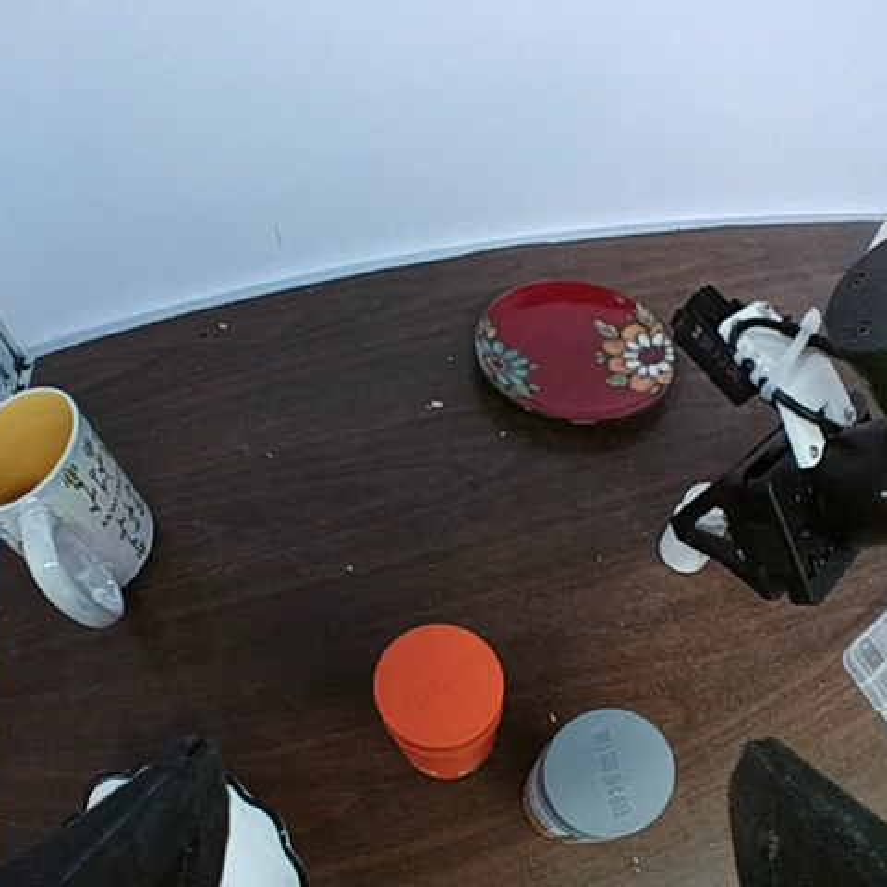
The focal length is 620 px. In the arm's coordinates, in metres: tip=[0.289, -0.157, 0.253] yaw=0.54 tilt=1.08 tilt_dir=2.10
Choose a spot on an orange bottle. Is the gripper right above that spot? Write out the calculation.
Orange bottle: pixel (440, 697)
Going straight down, the gripper lands at: (472, 845)
Gap right in the image ≈ -0.013 m
Gap up in the image ≈ 0.054 m
Image right, in the arm's axes = (cos(yaw), sin(yaw)) = (cos(0.54), sin(0.54)) = (0.858, 0.514)
Image up, in the arm's axes = (-sin(yaw), cos(yaw)) = (-0.514, 0.858)
Move = gap right × image right + gap up × image up = -0.013 × (0.858, 0.514) + 0.054 × (-0.514, 0.858) = (-0.039, 0.040) m
Goal = tip + move = (0.289, -0.157) + (-0.039, 0.040) = (0.250, -0.117) m
Distance to move = √((-0.039)² + 0.040²) = 0.056 m
Lined up (within 0.02 m)? 0.056 ≥ 0.02, so no
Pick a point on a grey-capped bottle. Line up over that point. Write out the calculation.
Grey-capped bottle: pixel (601, 777)
Going straight down, the gripper lands at: (472, 845)
Gap right in the image ≈ 0.048 m
Gap up in the image ≈ 0.021 m
Image right, in the arm's axes = (cos(yaw), sin(yaw)) = (cos(0.54), sin(0.54)) = (0.858, 0.514)
Image up, in the arm's axes = (-sin(yaw), cos(yaw)) = (-0.514, 0.858)
Move = gap right × image right + gap up × image up = 0.048 × (0.858, 0.514) + 0.021 × (-0.514, 0.858) = (0.030, 0.043) m
Goal = tip + move = (0.289, -0.157) + (0.030, 0.043) = (0.319, -0.114) m
Distance to move = √(0.030² + 0.043²) = 0.052 m
Lined up to begin with (within 0.02 m)? 0.052 ≥ 0.02, so no
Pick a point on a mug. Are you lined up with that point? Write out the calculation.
Mug: pixel (45, 492)
Going straight down, the gripper lands at: (472, 845)
Gap right in the image ≈ -0.226 m
Gap up in the image ≈ 0.137 m
Image right, in the arm's axes = (cos(yaw), sin(yaw)) = (cos(0.54), sin(0.54)) = (0.858, 0.514)
Image up, in the arm's axes = (-sin(yaw), cos(yaw)) = (-0.514, 0.858)
Move = gap right × image right + gap up × image up = -0.226 × (0.858, 0.514) + 0.137 × (-0.514, 0.858) = (-0.264, 0.001) m
Goal = tip + move = (0.289, -0.157) + (-0.264, 0.001) = (0.025, -0.156) m
Distance to move = √((-0.264)² + 0.001²) = 0.264 m
Lined up (within 0.02 m)? 0.264 ≥ 0.02, so no
